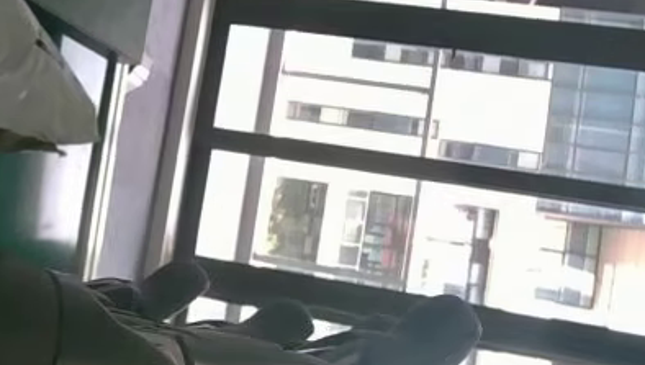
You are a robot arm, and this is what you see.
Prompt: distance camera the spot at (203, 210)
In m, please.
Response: Roughly 2.693 m.

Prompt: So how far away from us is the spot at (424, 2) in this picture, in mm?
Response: The camera is 2555 mm from the spot at (424, 2).

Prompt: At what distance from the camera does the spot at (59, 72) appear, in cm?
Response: Its depth is about 46.3 cm.

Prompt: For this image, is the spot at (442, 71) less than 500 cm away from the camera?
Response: yes

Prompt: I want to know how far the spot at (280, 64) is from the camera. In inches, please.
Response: 105.1 in.

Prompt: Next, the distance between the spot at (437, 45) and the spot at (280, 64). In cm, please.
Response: Around 59.1 cm.

